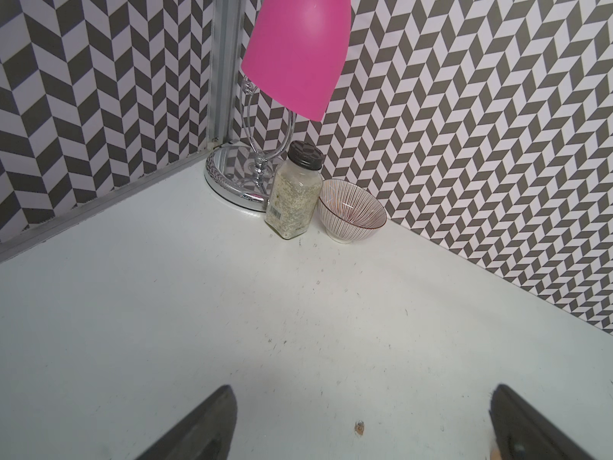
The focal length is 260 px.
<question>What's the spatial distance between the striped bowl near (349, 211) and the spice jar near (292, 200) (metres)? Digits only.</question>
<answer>0.137</answer>
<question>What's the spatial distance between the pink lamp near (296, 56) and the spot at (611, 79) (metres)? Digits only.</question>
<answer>0.479</answer>
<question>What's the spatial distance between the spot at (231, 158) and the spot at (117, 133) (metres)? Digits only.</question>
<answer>0.132</answer>
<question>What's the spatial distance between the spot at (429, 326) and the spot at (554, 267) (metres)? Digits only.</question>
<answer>0.406</answer>
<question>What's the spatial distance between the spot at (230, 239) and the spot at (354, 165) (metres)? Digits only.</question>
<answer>0.287</answer>
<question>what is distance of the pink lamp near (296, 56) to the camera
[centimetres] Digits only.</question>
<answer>23.0</answer>
